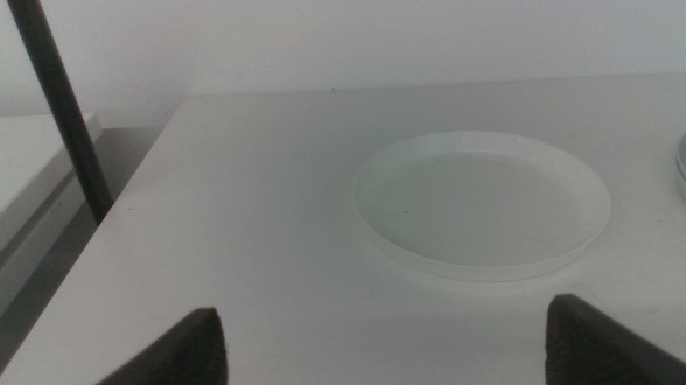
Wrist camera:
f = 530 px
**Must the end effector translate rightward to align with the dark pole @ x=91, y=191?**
no

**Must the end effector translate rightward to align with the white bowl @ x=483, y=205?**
yes

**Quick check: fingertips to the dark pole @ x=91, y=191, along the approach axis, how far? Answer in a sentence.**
The dark pole @ x=91, y=191 lies ahead of the gripper tips, along the gripper axis, by 32.2cm.

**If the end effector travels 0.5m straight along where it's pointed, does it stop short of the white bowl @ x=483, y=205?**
no

